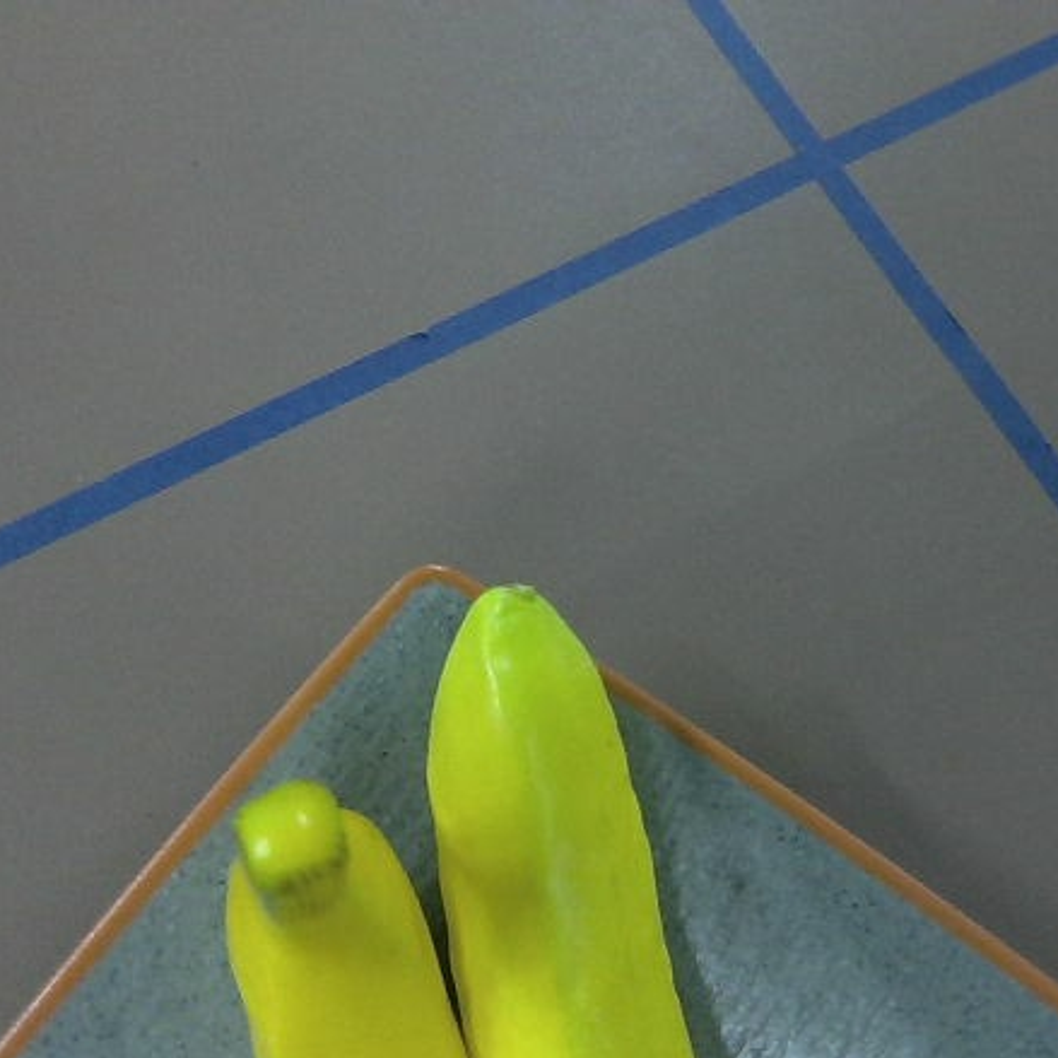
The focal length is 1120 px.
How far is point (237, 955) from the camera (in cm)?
18.5
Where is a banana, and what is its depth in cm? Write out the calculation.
Pixel: (562, 965)
Endpoints: (447, 911), (651, 861)
Apparent size = sqrt((651 - 447)^2 + (911 - 861)^2) = 210 px
Actual size ≈ 3.8 cm
Distance = focal length * actual size / apparent size = 1120 * 3.8 / 210 = 20.3 cm
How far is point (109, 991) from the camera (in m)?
0.21
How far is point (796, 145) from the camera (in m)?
0.35
